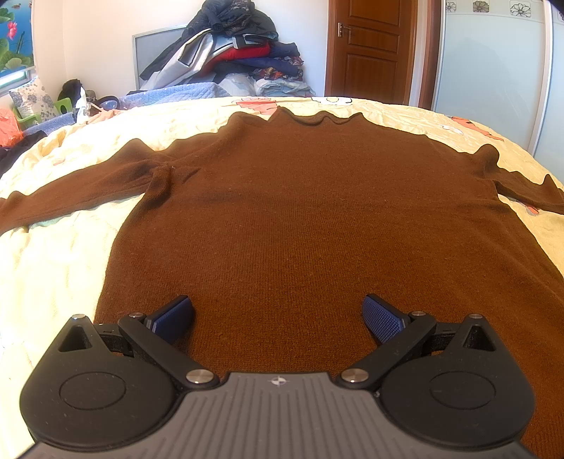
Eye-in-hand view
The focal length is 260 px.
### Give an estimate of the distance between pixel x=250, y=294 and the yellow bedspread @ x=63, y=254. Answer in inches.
7 in

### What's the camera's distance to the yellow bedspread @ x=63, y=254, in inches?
7 in

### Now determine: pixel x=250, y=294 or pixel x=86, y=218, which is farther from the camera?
pixel x=86, y=218

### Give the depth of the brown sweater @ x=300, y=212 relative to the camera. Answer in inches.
8 in

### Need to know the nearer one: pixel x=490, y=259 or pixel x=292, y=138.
pixel x=490, y=259

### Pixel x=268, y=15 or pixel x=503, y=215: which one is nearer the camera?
pixel x=503, y=215

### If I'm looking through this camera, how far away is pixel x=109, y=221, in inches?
8 in

